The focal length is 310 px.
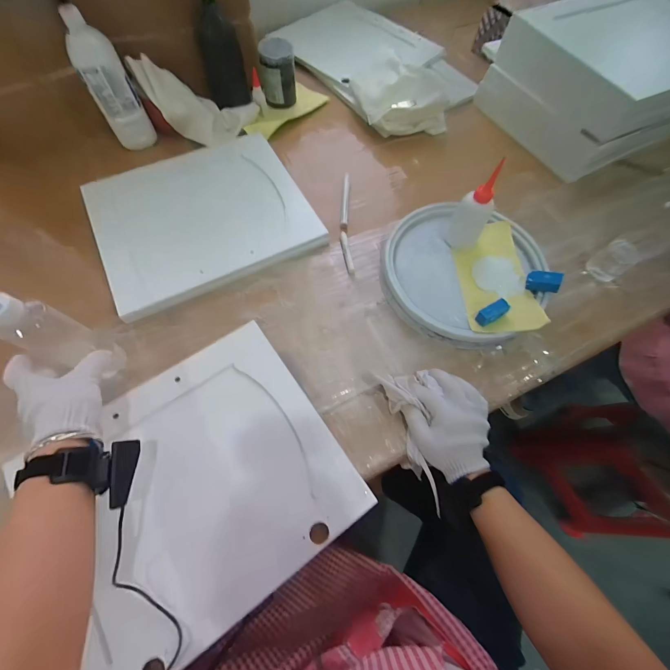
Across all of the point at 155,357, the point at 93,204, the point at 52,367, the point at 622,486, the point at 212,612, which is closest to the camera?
the point at 212,612

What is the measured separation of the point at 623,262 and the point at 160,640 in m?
0.895

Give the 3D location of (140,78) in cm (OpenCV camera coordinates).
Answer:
(-39.9, -52.8, 63.1)

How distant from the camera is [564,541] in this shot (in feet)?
3.847

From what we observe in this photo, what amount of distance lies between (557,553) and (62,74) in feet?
3.725

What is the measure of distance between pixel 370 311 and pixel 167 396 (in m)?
0.356

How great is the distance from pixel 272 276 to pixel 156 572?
456 millimetres

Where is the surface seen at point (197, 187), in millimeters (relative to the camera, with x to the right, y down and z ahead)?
(-273, -293, 611)

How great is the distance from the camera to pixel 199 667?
0.400 m

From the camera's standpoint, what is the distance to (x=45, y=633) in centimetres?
23.9

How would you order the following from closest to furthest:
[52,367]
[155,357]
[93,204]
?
[52,367] → [155,357] → [93,204]

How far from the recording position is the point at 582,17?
71.2 centimetres

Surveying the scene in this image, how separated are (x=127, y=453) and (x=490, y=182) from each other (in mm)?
622

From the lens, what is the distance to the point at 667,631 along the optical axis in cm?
100.4

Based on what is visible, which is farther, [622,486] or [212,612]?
[622,486]

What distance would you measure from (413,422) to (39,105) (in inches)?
38.63

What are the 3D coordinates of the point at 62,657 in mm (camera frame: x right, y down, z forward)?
(-216, 255, 243)

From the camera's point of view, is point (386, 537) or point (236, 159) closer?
point (236, 159)

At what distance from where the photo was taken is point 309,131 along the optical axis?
0.791 meters

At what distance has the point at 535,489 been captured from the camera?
3.909 feet

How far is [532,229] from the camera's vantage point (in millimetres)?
719

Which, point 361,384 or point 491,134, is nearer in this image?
point 361,384

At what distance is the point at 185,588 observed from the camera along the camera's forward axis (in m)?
0.377
